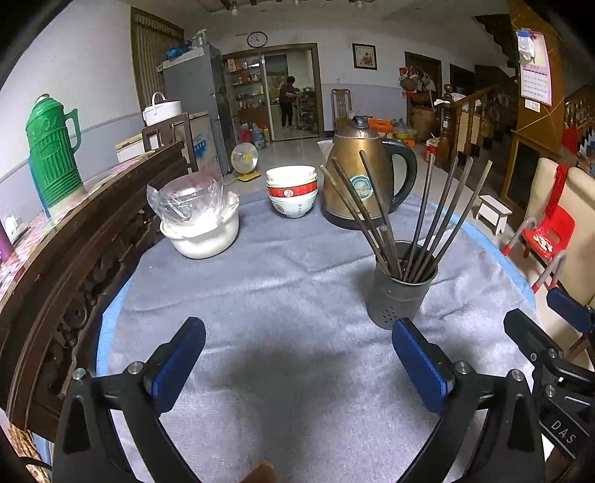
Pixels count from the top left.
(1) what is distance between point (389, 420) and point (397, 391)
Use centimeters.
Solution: around 4 cm
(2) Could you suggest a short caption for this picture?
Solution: Robot grippers at a household dining table
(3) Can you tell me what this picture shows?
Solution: Black and blue gripper jaws reach over a table holding a kettle, stacked bowls, a white bowl with clear plastic in it and a grey holder of chopsticks, with a lived-in room behind.
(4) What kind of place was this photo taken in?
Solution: It looks like the inside of a home, with a cloth-covered table in front and a doorway to another room behind.
